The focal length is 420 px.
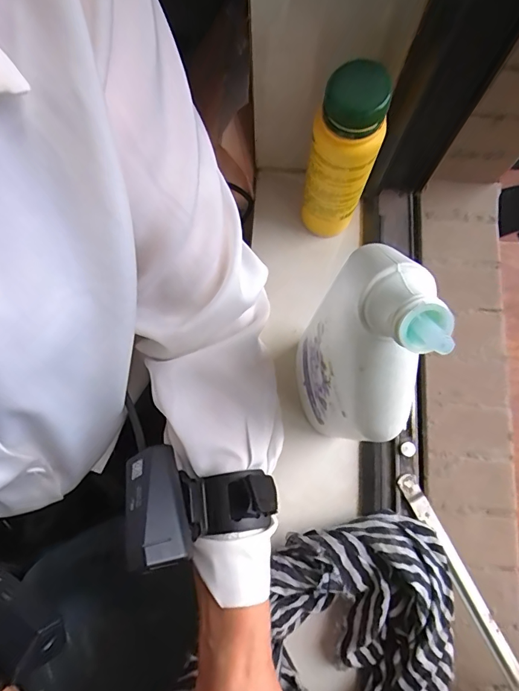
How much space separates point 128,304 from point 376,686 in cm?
32.8

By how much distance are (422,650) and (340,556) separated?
82 millimetres

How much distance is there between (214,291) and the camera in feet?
0.91

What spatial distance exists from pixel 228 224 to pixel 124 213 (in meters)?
0.09

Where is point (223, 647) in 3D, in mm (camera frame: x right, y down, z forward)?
(-20, 172, 239)

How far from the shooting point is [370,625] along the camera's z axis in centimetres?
30.5

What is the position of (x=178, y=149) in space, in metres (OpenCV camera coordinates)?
(-0.041, -0.100, 0.215)

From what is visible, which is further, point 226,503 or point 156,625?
point 156,625

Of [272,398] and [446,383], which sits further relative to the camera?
[446,383]

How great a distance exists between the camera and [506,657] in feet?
1.08

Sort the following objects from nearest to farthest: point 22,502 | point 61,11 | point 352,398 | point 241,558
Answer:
1. point 61,11
2. point 352,398
3. point 241,558
4. point 22,502

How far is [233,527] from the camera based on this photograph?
258 millimetres

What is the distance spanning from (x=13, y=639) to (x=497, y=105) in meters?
0.52

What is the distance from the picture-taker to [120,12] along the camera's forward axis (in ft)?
0.53

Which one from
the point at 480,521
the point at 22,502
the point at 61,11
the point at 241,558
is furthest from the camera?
the point at 480,521

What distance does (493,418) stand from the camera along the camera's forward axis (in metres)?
0.42

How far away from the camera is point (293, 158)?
0.45 meters

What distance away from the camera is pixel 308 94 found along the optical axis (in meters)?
0.39

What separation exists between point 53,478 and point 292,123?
392mm

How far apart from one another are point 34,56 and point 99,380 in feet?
0.53

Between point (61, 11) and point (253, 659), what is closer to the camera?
point (61, 11)

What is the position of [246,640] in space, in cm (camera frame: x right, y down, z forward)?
(-0.7, 16.7, 23.9)

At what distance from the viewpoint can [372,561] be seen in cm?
31.1
